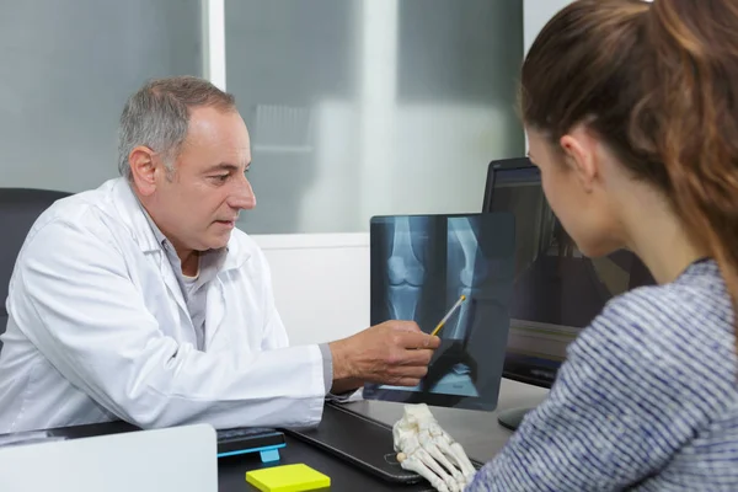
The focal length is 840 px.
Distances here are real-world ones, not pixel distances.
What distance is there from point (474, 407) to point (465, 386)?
32 mm

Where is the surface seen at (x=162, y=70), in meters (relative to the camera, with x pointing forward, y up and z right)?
(2.59, 0.54, -0.63)

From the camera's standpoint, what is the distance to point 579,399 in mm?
619

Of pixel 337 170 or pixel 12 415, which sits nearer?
pixel 12 415

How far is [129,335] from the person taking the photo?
4.16 ft

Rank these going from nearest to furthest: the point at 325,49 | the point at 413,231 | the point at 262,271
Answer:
the point at 413,231, the point at 262,271, the point at 325,49

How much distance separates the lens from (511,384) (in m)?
1.61

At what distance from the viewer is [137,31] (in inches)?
100

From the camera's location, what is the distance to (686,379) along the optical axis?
575 millimetres

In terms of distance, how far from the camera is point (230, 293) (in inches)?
64.8

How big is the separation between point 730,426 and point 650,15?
313mm

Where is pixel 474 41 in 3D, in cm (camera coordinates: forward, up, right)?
(317, 77, 39)

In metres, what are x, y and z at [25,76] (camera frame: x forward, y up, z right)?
(2.39, 0.48, -0.97)

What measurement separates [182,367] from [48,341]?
269mm

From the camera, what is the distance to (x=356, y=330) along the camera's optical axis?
295 cm

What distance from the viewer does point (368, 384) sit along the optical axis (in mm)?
1315

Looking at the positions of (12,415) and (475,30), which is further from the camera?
(475,30)

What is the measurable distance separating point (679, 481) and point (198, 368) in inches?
31.7

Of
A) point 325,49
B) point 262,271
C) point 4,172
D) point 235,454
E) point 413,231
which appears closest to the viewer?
point 235,454

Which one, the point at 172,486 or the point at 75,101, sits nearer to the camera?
the point at 172,486

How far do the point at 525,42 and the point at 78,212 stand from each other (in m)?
2.16

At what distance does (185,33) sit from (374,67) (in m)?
0.68

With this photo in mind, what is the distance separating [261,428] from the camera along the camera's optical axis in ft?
3.82
